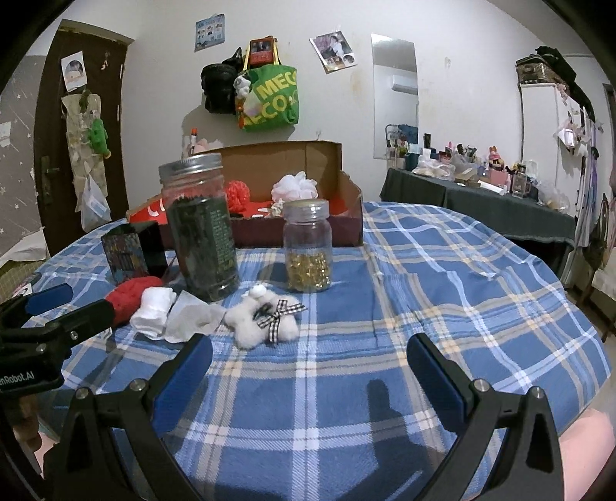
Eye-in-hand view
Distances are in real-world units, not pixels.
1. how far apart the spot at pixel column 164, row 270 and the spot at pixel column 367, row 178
1343mm.
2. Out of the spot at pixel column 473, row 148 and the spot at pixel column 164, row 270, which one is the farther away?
The spot at pixel column 473, row 148.
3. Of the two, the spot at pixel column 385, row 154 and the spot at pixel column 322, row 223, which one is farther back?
The spot at pixel column 385, row 154.
